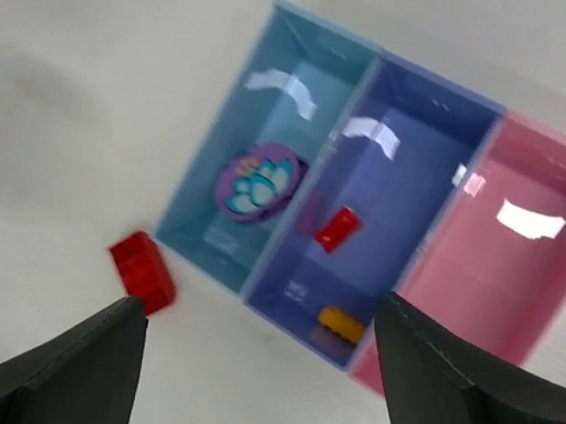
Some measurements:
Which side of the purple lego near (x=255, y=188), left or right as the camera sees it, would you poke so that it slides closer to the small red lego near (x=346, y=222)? Left.
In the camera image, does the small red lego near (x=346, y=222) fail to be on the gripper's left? Yes.
